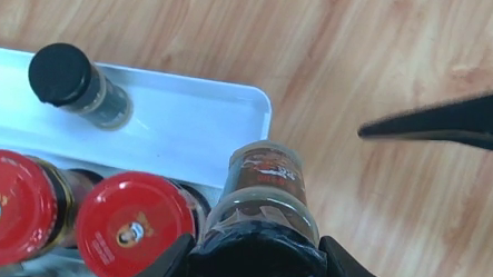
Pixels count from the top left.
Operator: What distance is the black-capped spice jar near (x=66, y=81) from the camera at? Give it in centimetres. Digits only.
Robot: 27.8
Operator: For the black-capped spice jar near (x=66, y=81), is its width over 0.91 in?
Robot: Yes
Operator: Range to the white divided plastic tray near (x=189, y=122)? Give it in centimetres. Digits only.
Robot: 38.2
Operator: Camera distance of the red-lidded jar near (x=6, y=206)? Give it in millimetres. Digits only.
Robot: 239
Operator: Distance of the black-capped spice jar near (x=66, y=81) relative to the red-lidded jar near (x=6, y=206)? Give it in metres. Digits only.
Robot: 0.089
